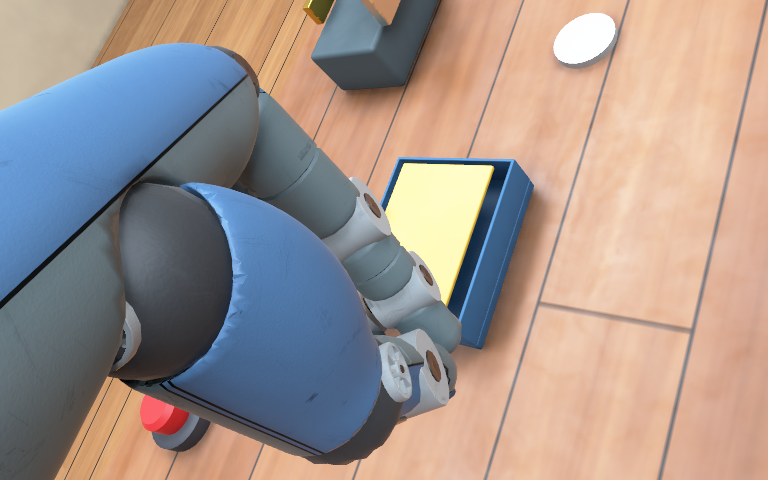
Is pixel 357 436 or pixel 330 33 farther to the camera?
pixel 330 33

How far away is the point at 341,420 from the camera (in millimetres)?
153

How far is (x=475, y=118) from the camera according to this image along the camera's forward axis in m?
0.65

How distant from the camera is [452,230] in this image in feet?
1.75

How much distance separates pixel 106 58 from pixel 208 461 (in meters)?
3.38

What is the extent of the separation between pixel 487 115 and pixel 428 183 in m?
0.12

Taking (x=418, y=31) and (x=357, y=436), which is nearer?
(x=357, y=436)

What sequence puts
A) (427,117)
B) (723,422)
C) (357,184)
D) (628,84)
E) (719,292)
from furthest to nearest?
(427,117) > (628,84) > (719,292) > (723,422) > (357,184)

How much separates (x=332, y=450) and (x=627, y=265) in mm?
388

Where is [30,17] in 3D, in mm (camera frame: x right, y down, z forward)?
(-1868, -1176, 3291)

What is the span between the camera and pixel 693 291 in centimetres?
45.5

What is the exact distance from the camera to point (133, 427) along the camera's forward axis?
2.459 ft

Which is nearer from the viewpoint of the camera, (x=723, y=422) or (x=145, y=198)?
(x=145, y=198)

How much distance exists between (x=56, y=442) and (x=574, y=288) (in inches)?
18.37

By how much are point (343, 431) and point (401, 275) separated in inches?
3.86

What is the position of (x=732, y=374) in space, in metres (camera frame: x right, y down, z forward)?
(0.234, 0.090, 0.418)

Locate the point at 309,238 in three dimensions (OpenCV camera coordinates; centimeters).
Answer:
(-1.6, 0.0, 13.8)

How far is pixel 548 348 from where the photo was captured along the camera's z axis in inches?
19.63

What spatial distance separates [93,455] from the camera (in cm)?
200.4

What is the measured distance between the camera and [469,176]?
549 millimetres

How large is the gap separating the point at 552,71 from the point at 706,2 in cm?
14.3

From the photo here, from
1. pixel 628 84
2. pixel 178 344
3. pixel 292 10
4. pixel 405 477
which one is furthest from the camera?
pixel 292 10

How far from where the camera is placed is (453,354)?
1.788 ft
